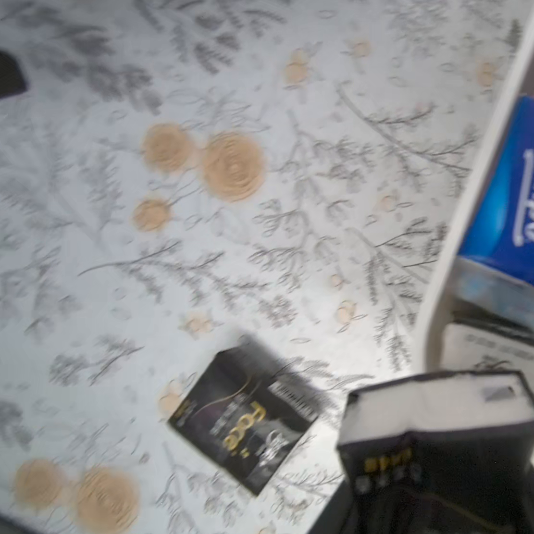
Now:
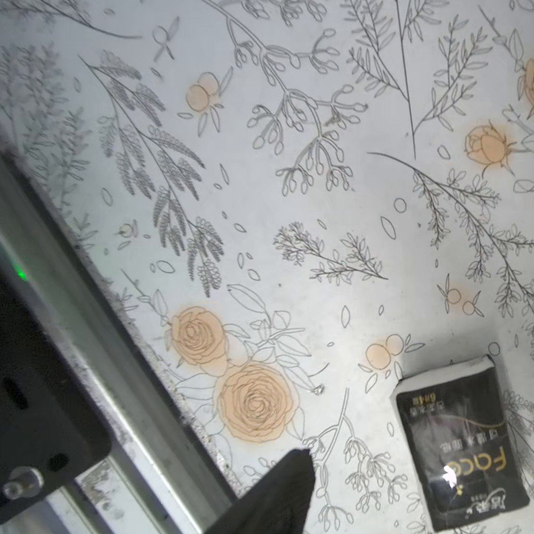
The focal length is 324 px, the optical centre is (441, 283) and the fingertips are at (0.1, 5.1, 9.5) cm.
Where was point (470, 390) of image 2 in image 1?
[211, 377]
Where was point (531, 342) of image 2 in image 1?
[266, 317]
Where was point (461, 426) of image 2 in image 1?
[217, 408]
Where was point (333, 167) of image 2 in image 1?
[60, 301]
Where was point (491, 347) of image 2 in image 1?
[241, 340]
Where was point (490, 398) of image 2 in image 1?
[228, 374]
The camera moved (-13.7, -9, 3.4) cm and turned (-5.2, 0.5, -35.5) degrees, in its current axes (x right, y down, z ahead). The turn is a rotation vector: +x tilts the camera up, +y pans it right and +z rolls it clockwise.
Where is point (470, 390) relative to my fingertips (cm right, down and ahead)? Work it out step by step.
Same point in image 1: (211, 377)
Lens distortion: small
Without the rotation = (211, 377) rotated by (5.2, -0.5, 35.5) degrees = (204, 197)
Parallax in x = 204 - 470 = -266 px
Pixels from centre = 204 - 441 = -237 px
Depth = (focal length · move right - pixels from centre · move ahead) / parallax = (324 · (-13.7) - (-237) · 3.4) / (-266) = (-4438.8 - (-805.8)) / (-266) = -3633 / (-266) = 13.7 cm
Right of the camera ≈ 1.2 cm
Down from the camera ≈ 4.2 cm
Offset = (right, down, depth) - fingertips = (1.2, 4.2, 13.7) - (0.1, 5.1, 9.5) = (1.1, -0.9, 4.2) cm
Between the fingers? no
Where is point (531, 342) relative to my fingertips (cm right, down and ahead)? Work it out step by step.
Same point in image 1: (266, 317)
Lens distortion: small
Without the rotation = (266, 317) rotated by (5.2, -0.5, 35.5) degrees = (283, 179)
Parallax in x = 283 - 531 = -248 px
Pixels from centre = 283 - 441 = -158 px
Depth = (focal length · move right - pixels from centre · move ahead) / parallax = (324 · (-13.7) - (-158) · 3.4) / (-248) = (-4438.8 - (-537.2)) / (-248) = -3901.6 / (-248) = 15.7 cm
Right of the camera ≈ 4.4 cm
Down from the camera ≈ 2.7 cm
Offset = (right, down, depth) - fingertips = (4.4, 2.7, 15.7) - (0.1, 5.1, 9.5) = (4.3, -2.4, 6.2) cm
Between the fingers? no
